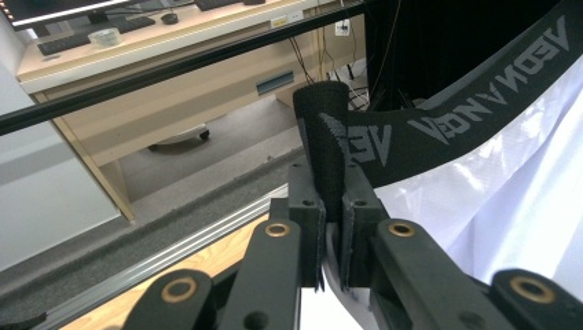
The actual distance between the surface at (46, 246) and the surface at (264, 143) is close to 1.11 meters.
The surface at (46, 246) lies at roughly 1.23 meters from the camera.
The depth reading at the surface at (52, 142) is 1.08 meters.
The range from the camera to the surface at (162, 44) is 1.10 meters.
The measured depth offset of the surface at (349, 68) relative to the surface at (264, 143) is 0.54 meters.
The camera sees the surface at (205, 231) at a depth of 1.31 meters.
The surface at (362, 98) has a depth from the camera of 1.92 meters.
